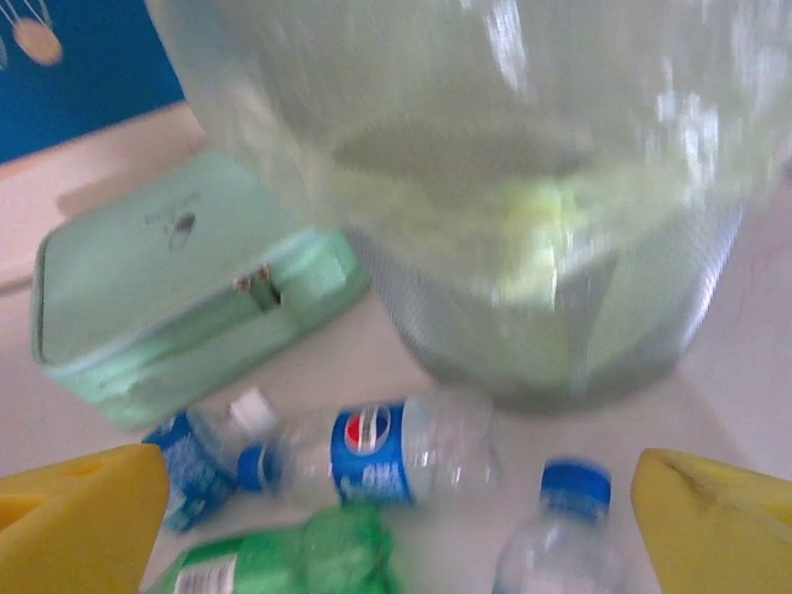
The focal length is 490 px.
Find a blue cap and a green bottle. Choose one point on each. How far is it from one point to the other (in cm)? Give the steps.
Blue cap: pixel (577, 484), depth ≈ 23.1 cm
Green bottle: pixel (286, 563), depth ≈ 22.3 cm
Gap across the image ≈ 14.1 cm
Depth gap = 23.1 − 22.3 = 0.8 cm
Distance = √(gap across the image² + depth gap²) = √(14.1² + 0.8²) = 14.1 cm
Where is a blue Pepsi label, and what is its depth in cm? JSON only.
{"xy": [373, 452], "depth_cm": 25.3}
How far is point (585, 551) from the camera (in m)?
0.244
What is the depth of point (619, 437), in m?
0.276
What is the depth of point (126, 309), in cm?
34.3
